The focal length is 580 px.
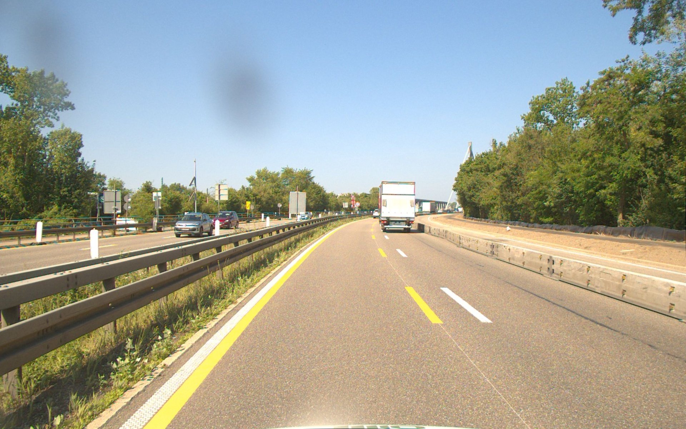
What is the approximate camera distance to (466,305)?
9.42 metres

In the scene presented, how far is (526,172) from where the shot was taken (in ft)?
171

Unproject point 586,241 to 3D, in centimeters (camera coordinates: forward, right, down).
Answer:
(2474, 1022, 126)

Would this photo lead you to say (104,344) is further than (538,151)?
No

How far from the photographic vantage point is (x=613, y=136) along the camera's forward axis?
3434 cm

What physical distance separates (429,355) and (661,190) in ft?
94.8

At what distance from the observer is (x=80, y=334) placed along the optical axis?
507cm

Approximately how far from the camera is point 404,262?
17116 mm

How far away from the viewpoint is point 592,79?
40.4 metres

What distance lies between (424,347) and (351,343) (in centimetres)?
85

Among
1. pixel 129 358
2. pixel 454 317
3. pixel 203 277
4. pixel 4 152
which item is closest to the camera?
pixel 129 358

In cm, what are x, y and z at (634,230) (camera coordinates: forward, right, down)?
(2989, 1480, 98)

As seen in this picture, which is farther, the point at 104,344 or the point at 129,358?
the point at 104,344

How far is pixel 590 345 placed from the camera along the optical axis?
6731 millimetres

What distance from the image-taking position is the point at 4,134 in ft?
148

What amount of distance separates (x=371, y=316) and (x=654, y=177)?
3055cm

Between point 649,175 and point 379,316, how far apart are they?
99.3 feet

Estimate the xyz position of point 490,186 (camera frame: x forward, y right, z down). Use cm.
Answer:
(7522, 1845, -307)

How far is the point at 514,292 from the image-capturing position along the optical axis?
1091 centimetres

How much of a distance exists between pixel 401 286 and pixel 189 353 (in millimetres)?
6098

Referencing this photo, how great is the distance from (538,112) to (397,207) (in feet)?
156

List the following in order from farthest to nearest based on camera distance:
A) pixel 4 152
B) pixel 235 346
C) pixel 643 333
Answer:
1. pixel 4 152
2. pixel 643 333
3. pixel 235 346

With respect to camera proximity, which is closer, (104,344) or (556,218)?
(104,344)
